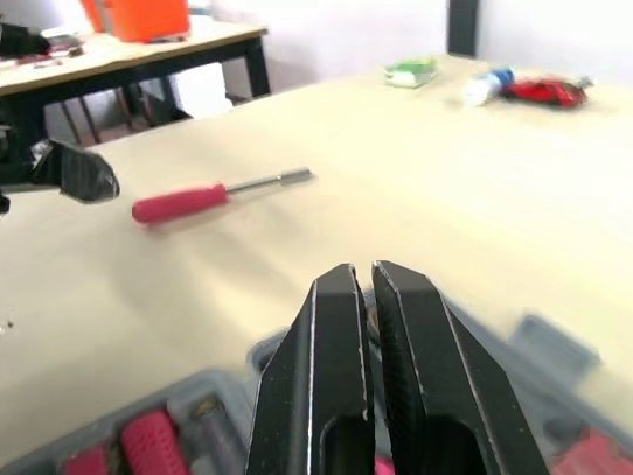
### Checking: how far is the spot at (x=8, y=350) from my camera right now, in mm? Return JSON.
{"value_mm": 304}

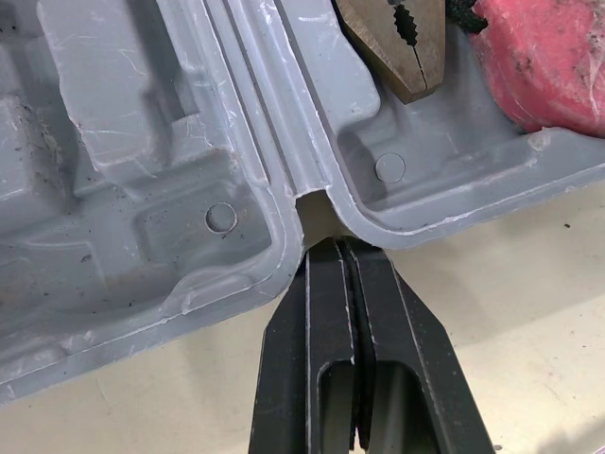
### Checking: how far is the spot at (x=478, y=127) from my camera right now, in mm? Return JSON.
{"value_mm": 102}

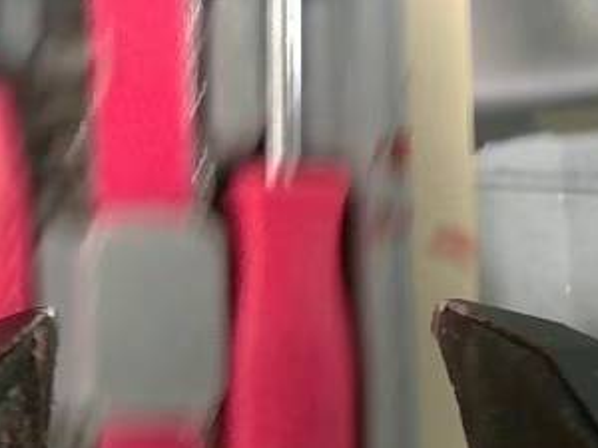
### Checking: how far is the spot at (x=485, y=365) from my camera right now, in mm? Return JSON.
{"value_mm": 94}

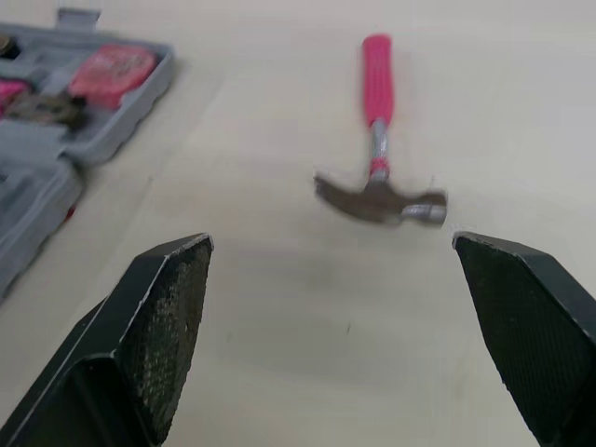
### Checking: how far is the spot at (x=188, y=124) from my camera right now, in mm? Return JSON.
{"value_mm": 264}

